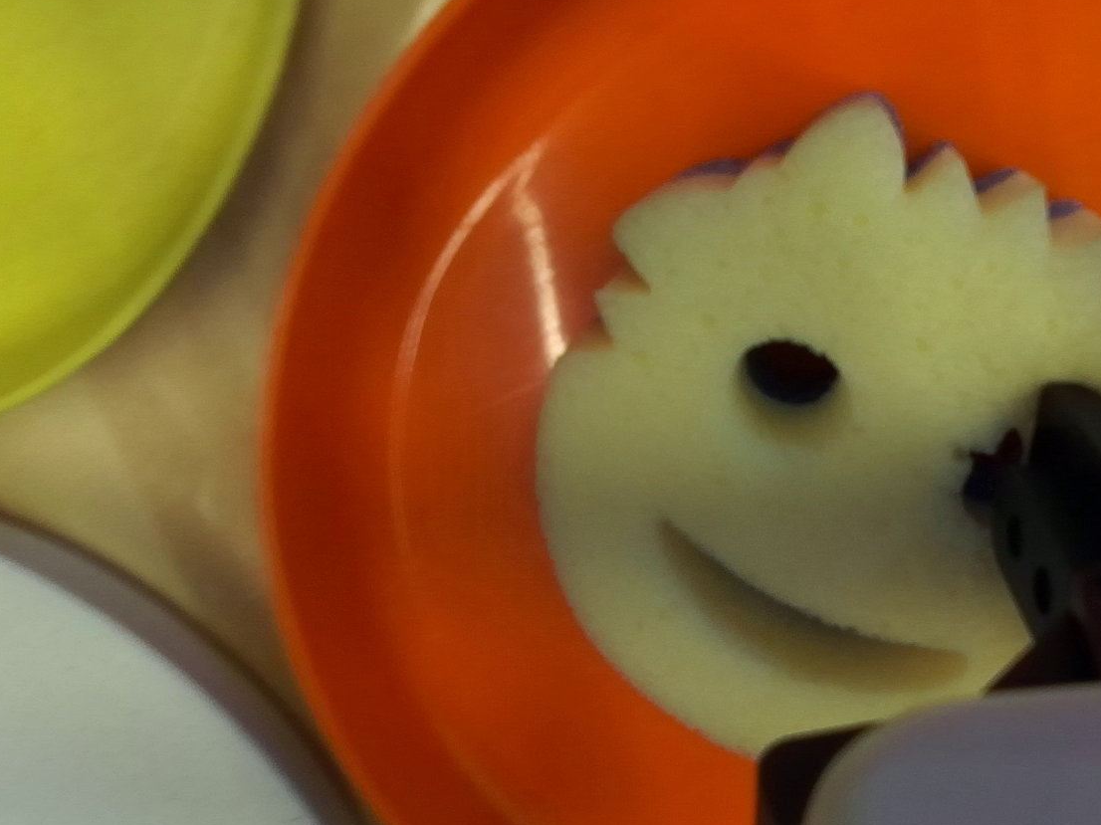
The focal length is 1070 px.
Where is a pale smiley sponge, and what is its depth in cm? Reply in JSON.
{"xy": [847, 310], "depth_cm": 15.2}
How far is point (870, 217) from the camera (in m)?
0.15
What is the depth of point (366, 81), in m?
0.19
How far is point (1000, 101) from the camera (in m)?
0.17
